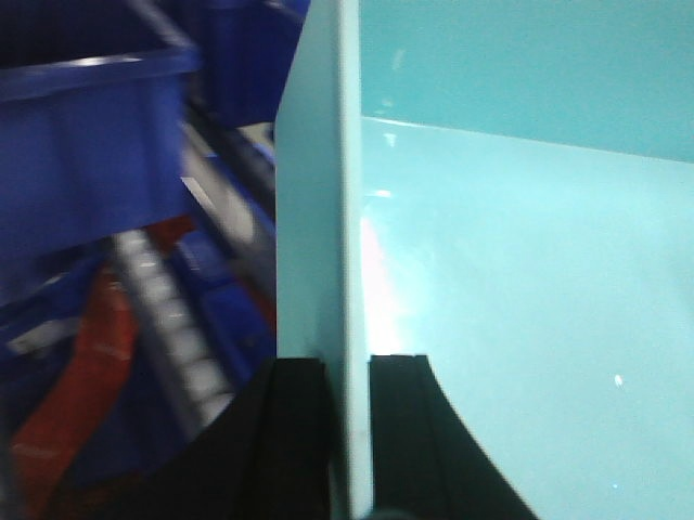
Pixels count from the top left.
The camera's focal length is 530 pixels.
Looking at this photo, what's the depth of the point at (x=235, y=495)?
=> 6.8cm
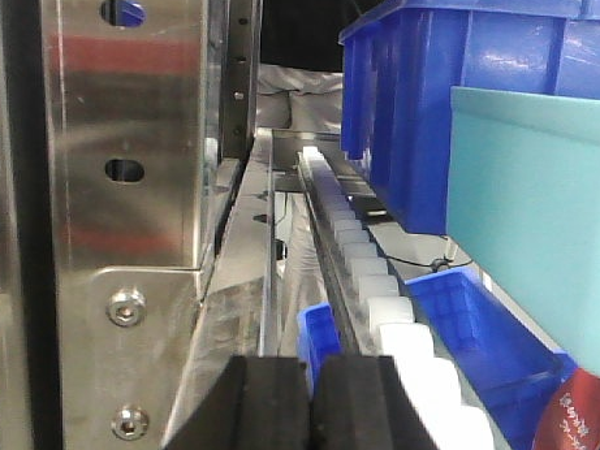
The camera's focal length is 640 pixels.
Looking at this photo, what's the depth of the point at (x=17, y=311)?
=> 23.1cm
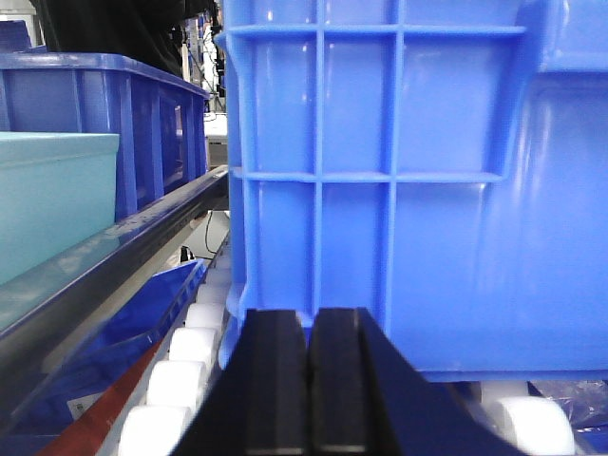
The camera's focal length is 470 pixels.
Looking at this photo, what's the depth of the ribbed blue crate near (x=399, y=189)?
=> 20.3cm
